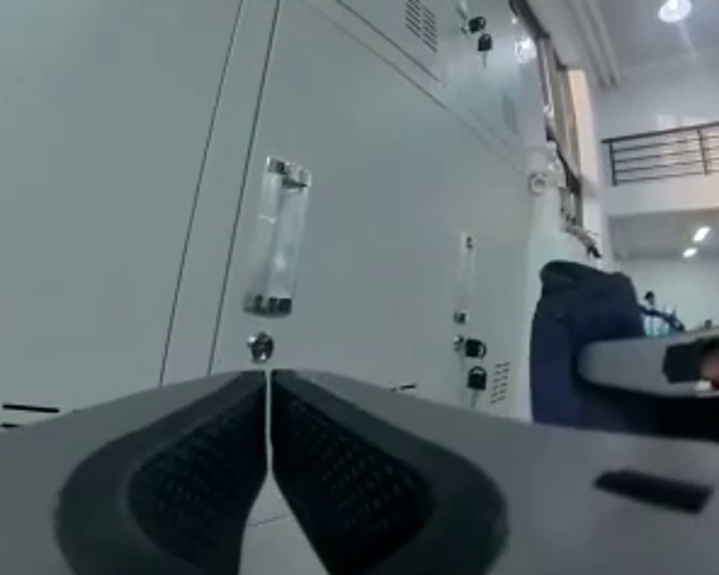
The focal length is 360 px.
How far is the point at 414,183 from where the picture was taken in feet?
1.23

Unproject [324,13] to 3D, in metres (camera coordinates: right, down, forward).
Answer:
(-0.020, -0.237, 0.262)

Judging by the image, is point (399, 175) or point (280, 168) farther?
point (399, 175)

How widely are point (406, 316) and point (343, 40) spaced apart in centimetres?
27.2

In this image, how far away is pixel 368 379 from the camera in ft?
1.12

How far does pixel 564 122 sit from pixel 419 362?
577.4 centimetres

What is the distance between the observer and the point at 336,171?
28.6 cm

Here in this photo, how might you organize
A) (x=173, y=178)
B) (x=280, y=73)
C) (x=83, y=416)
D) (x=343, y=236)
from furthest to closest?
(x=343, y=236) > (x=280, y=73) > (x=173, y=178) > (x=83, y=416)

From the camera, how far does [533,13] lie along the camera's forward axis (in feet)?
13.34

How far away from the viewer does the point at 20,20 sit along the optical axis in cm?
10.0

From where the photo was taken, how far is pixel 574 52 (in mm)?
4756

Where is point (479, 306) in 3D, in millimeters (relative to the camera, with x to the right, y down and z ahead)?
(162, 29, 516)

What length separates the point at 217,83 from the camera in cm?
19.7

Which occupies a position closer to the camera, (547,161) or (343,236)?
(343,236)

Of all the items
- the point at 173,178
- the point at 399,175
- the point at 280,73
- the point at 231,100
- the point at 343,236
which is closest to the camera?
the point at 173,178

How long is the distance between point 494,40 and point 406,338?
56.5cm

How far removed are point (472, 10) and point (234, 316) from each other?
618 millimetres

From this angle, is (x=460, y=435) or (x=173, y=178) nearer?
(x=460, y=435)

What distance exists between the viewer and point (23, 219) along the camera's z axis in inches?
5.01

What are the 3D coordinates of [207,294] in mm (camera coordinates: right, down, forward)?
(-91, 7, 213)

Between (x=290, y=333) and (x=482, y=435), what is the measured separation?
19.8 cm

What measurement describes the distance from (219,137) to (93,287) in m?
0.12

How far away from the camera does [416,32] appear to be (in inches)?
14.73
